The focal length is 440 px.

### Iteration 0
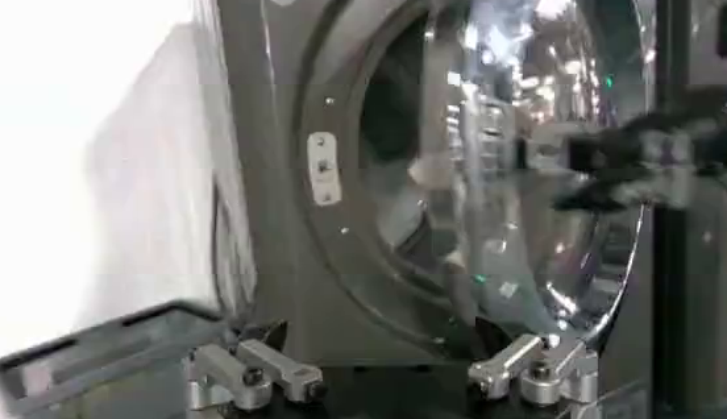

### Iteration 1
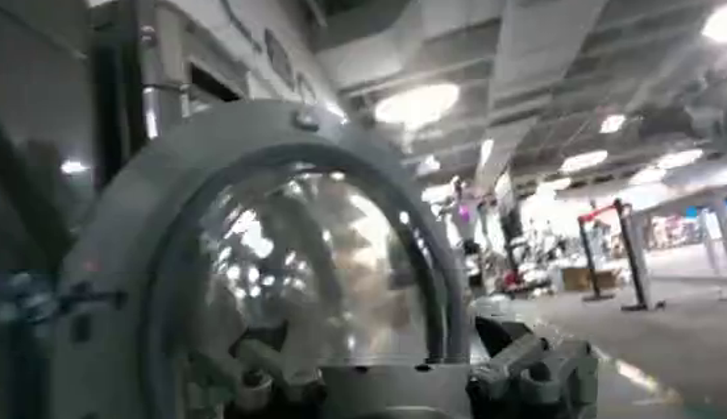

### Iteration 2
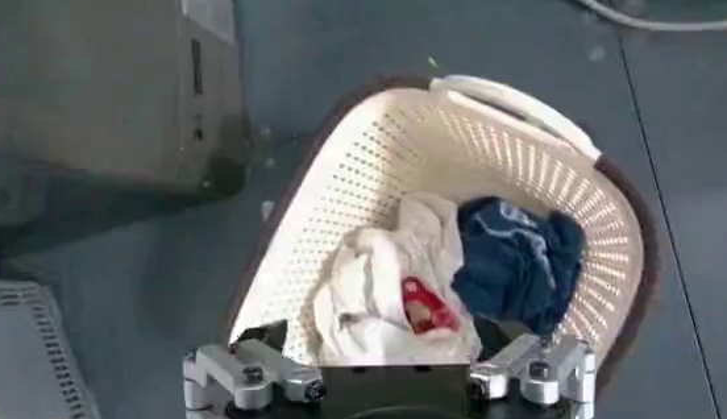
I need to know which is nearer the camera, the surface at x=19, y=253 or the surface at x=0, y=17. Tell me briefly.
The surface at x=0, y=17.
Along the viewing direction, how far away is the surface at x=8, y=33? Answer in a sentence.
It's roughly 35.7 cm from the lens.
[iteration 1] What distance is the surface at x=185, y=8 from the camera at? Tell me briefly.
Depth: 242.1 cm.
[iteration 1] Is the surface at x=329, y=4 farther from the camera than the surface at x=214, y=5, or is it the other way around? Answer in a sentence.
The surface at x=329, y=4 is further.
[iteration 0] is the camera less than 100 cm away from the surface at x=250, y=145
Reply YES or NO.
YES
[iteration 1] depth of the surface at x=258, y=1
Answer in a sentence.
I'd estimate 366.9 cm.
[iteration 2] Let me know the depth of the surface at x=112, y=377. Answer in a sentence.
I'd estimate 66.2 cm.
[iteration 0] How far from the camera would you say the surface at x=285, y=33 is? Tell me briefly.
46.5 cm.
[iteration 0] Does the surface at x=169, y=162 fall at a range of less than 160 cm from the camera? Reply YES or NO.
YES
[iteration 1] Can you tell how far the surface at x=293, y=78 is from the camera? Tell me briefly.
Looks like 418.3 cm.
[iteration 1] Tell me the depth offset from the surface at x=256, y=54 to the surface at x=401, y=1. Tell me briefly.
Close to 153.2 cm.
